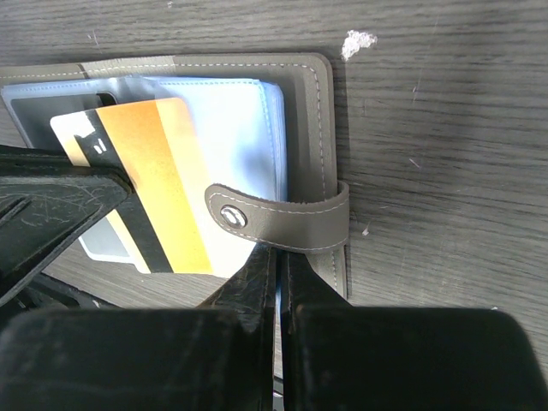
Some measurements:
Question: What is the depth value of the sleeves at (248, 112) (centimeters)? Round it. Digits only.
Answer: 12

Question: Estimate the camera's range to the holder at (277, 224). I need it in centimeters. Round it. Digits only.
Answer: 12

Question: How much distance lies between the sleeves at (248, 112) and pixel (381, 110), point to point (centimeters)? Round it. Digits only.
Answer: 4

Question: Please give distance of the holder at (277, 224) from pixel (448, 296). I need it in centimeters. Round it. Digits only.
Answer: 7

